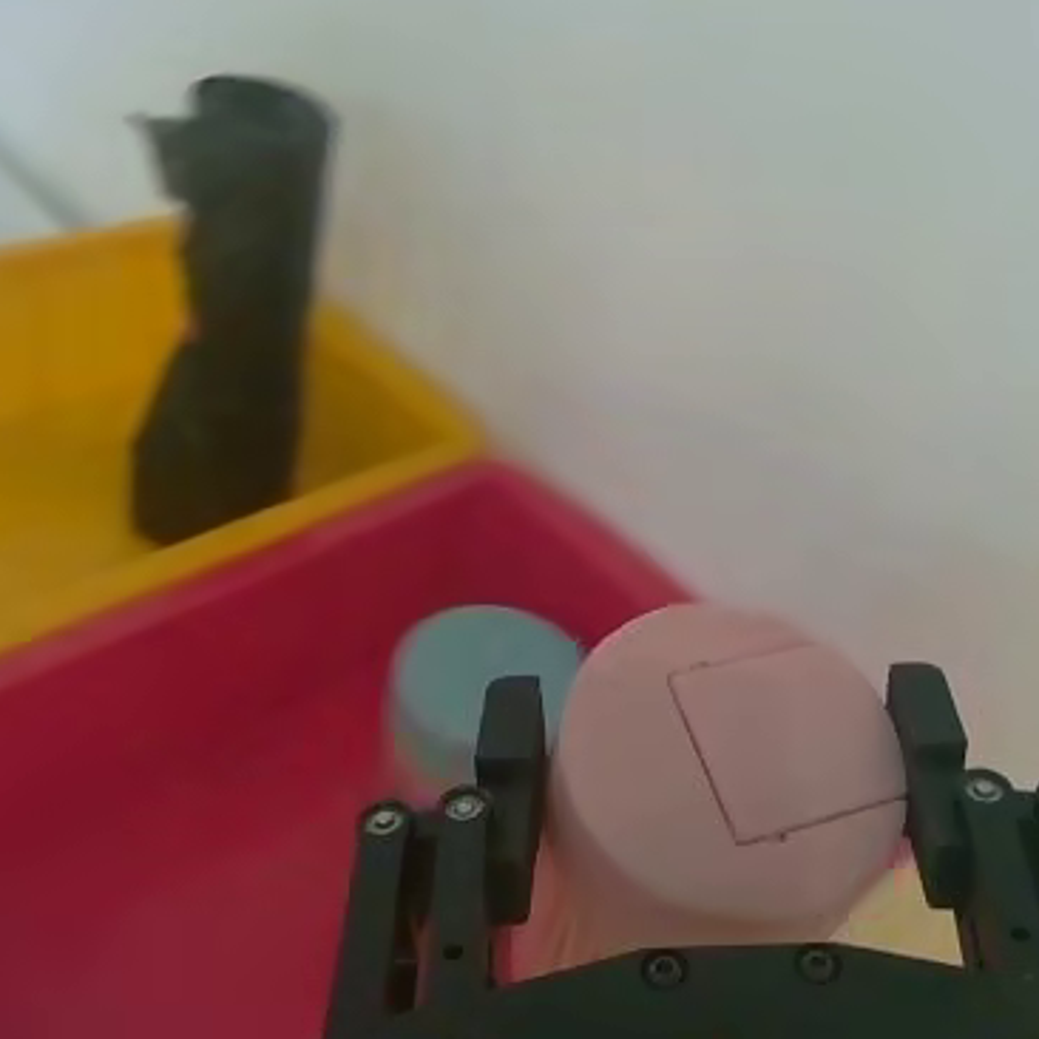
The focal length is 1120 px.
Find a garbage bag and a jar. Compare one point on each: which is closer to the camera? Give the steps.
Garbage bag: pixel (228, 308), depth ≈ 33.6 cm
Jar: pixel (711, 804), depth ≈ 15.4 cm
Comparison: 15.4 < 33.6
Closer: jar
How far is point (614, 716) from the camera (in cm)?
16.1
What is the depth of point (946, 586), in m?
0.297
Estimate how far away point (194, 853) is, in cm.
30.5
